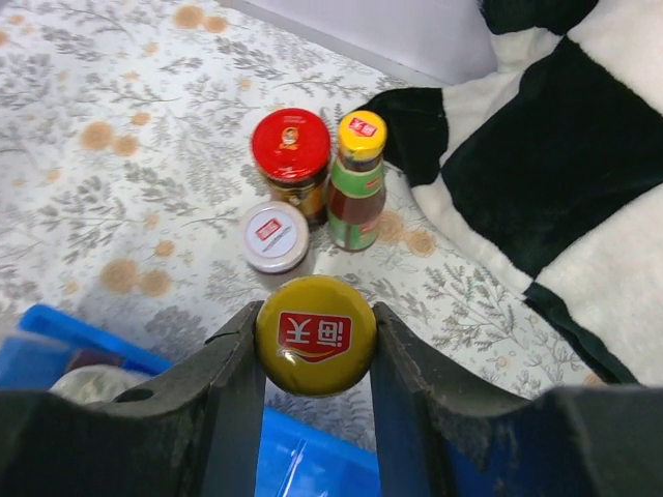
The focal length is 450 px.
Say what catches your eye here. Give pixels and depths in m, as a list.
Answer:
- cap (316,333): 0.115 m

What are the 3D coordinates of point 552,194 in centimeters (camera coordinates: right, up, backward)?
(16.4, 4.0, -33.4)

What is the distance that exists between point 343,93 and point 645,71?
32.6 cm

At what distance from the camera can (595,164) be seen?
30.9 centimetres

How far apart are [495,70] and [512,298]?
25.8cm

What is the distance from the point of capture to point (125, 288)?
1.527 feet

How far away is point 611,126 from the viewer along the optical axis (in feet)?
0.981

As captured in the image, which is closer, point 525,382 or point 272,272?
point 272,272

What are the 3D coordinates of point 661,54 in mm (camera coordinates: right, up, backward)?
(202, 119, -277)

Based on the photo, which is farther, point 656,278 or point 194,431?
point 656,278

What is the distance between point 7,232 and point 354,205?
1.314 ft

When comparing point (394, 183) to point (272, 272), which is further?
point (394, 183)

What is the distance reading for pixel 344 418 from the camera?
16.57 inches

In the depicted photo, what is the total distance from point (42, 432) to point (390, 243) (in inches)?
17.83

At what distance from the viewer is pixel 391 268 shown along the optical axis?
46.9cm

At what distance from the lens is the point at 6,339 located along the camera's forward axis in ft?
0.912

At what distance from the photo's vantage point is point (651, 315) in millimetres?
309

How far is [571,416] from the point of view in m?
0.033
